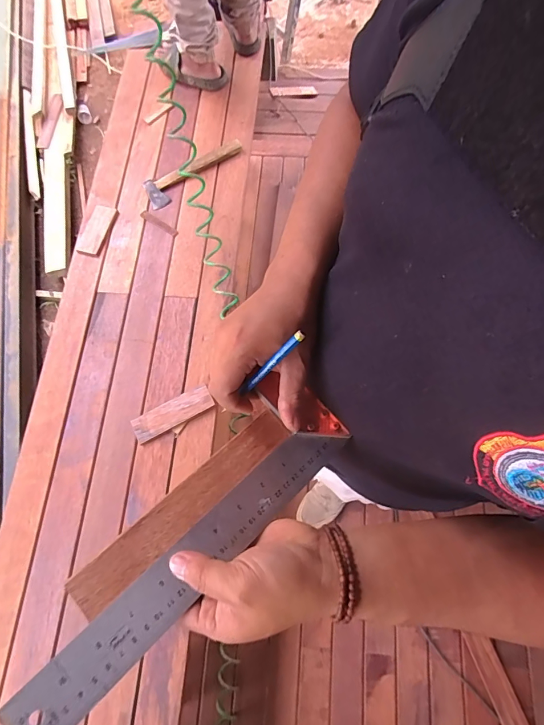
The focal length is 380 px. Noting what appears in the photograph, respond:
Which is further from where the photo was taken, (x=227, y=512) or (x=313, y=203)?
(x=313, y=203)

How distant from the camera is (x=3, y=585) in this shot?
0.856m

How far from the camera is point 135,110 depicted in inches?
49.48

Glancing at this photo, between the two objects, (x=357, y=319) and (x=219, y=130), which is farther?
(x=219, y=130)

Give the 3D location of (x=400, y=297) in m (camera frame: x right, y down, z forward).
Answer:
(0.079, -0.040, 0.234)

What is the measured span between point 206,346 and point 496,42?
0.874 meters

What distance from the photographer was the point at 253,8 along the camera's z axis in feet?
4.120

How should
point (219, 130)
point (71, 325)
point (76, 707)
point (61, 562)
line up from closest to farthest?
1. point (76, 707)
2. point (61, 562)
3. point (71, 325)
4. point (219, 130)

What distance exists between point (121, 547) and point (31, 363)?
229.2cm

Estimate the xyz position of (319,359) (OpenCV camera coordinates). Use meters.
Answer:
(0.042, -0.003, 0.345)

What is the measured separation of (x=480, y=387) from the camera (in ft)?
0.617

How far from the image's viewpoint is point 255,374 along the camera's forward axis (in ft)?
1.072

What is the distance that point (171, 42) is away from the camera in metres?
1.307

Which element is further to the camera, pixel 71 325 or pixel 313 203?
pixel 71 325

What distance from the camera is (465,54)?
0.177 metres

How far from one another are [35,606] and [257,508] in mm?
807

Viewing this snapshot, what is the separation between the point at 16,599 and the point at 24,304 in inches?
72.36

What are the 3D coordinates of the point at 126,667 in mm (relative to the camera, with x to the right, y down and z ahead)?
(-97, 203, 255)

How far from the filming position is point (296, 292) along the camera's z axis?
329mm

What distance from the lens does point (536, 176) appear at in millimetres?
158

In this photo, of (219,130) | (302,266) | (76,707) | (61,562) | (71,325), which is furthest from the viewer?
(219,130)

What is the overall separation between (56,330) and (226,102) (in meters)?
0.919

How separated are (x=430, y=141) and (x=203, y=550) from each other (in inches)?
12.06
